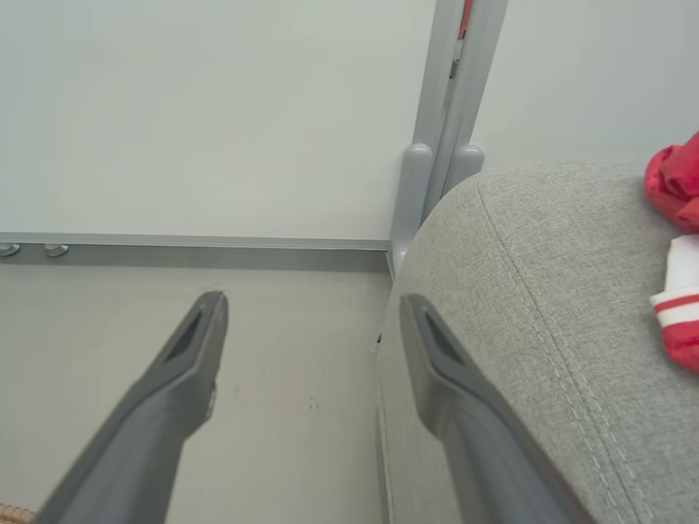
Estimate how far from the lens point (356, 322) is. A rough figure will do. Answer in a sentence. From the viewpoint of this photo, point (356, 322) is 629 millimetres away.
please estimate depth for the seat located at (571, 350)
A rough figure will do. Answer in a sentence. The image puts the seat located at (571, 350) at a depth of 189 millimetres.
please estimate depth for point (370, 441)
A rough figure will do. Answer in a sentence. Measured from the camera, point (370, 441) is 487 millimetres away.
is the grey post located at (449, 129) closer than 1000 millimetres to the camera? Yes
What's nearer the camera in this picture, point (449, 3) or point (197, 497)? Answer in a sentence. Checking point (449, 3) against point (197, 497), the one with less depth is point (197, 497).
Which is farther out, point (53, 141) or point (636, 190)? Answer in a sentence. In this photo, of point (53, 141) and point (636, 190), the more distant one is point (53, 141).
